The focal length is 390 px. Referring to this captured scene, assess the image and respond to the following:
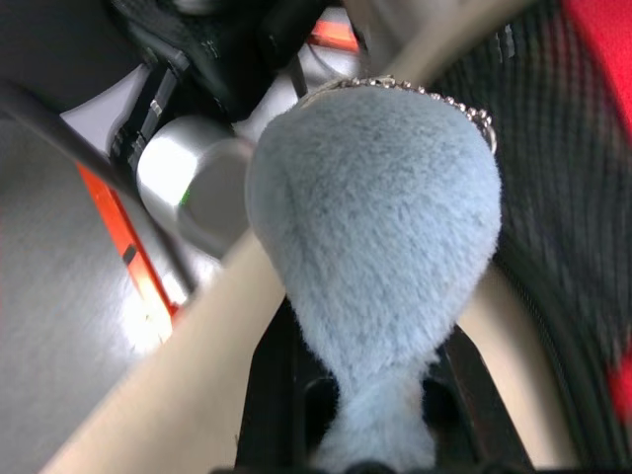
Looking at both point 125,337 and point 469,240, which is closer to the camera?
point 469,240

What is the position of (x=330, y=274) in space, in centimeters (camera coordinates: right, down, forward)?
(0.3, 0.6, 6.0)

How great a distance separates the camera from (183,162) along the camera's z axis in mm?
289

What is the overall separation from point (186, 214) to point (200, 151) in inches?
1.90

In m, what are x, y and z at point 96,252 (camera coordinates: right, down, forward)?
(-0.491, 0.038, 0.896)

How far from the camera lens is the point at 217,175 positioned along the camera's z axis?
0.288 m

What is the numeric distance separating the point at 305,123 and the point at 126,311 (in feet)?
3.041

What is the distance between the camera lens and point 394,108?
2.52 inches

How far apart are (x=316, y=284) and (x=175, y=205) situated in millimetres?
251

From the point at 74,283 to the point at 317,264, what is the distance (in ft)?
3.262

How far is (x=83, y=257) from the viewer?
2.938ft

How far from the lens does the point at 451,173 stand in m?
0.061

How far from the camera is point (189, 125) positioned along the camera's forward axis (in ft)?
0.969

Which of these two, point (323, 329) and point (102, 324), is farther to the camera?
point (102, 324)

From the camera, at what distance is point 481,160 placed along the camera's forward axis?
6.5 cm

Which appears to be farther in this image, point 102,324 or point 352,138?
point 102,324

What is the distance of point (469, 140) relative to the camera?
0.065 m

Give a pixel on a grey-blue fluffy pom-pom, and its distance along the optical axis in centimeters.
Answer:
(380, 267), 5.8 centimeters
